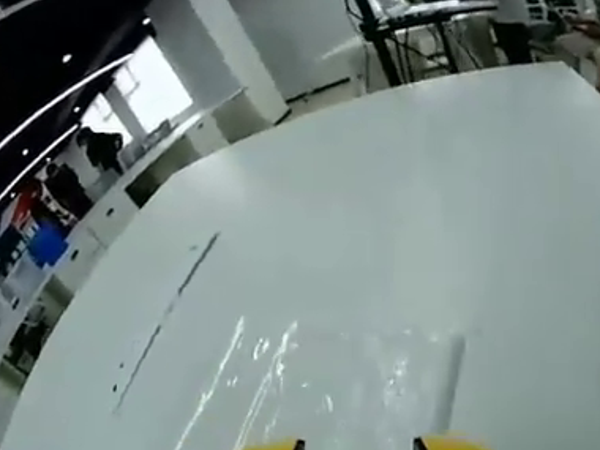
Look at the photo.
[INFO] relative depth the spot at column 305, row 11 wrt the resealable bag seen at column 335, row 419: 394cm
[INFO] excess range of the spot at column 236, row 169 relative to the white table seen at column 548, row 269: 55cm
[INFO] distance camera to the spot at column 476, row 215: 27cm
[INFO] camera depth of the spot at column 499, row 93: 45cm
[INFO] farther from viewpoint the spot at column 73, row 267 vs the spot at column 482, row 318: The spot at column 73, row 267
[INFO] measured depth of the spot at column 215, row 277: 41cm
